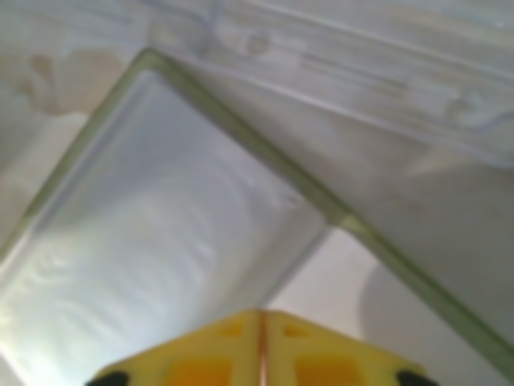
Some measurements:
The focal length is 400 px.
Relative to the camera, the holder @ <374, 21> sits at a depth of 115 mm.
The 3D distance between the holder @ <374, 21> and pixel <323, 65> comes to 19 mm.
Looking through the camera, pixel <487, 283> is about 108 mm away.
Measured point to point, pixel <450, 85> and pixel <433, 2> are 24 mm apart.
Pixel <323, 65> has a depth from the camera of 119 mm.
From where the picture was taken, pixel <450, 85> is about 110 mm away.
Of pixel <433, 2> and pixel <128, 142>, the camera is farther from pixel <128, 142>.
